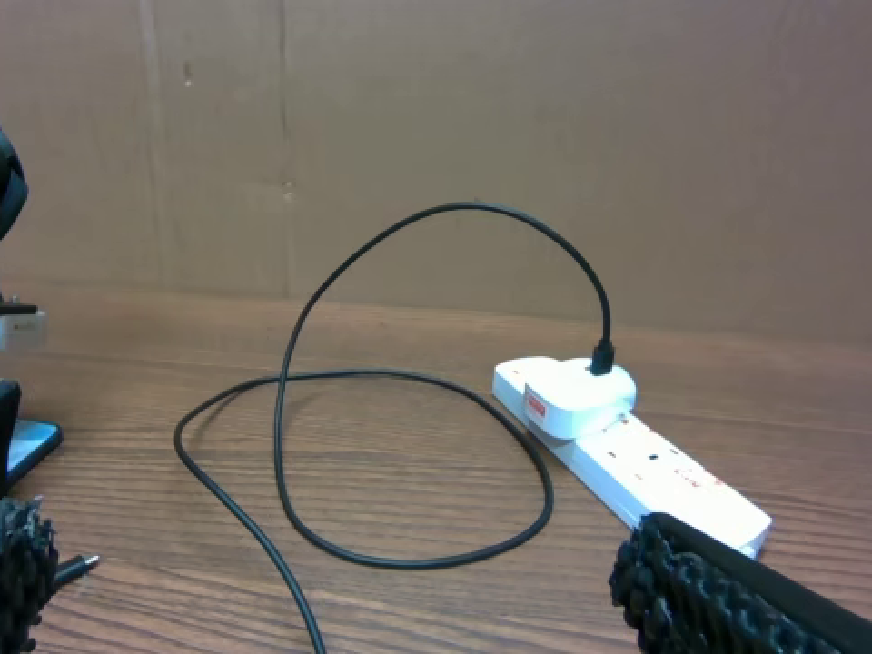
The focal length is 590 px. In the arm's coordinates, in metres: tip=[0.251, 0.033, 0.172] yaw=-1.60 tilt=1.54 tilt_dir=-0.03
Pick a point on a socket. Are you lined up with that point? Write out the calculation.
Socket: at (645, 462)
Going straight down, the gripper lands: below the picture
Gap right in the picture ≈ 0.182 m
Gap up in the picture ≈ 0.214 m
Picture right, in the arm's axes = (cos(yaw), sin(yaw)) = (cos(-1.60), sin(-1.60)) = (-0.029, -1.000)
Picture up, in the arm's axes = (-sin(yaw), cos(yaw)) = (1.000, -0.029)
Move = gap right × picture right + gap up × picture up = 0.182 × (-0.029, -1.000) + 0.214 × (1.000, -0.029) = (0.209, -0.188) m
Target = tip + move = (0.251, 0.033) + (0.209, -0.188) = (0.460, -0.155) m
Length of the move = √(0.209² + (-0.188)²) = 0.281 m
Lined up (within 0.02 m)? 0.281 ≥ 0.02, so no
